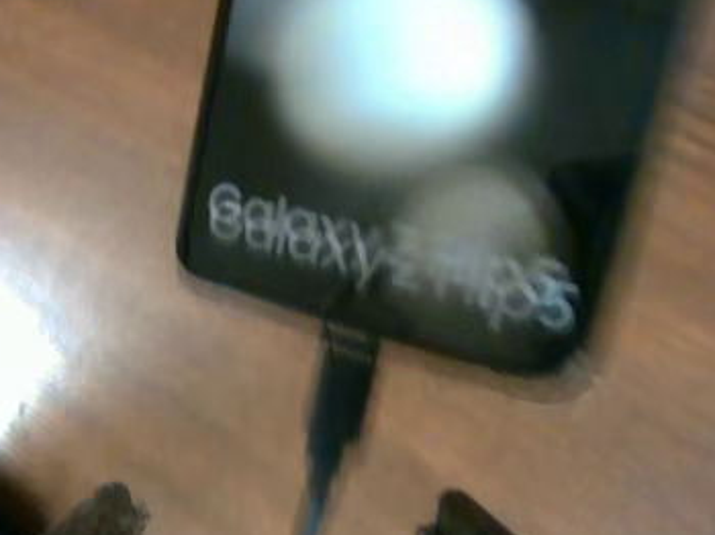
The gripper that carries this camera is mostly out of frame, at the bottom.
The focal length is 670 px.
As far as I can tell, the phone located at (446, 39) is 0.099 m from the camera.
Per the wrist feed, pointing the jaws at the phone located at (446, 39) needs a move up.
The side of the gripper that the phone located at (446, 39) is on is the right.
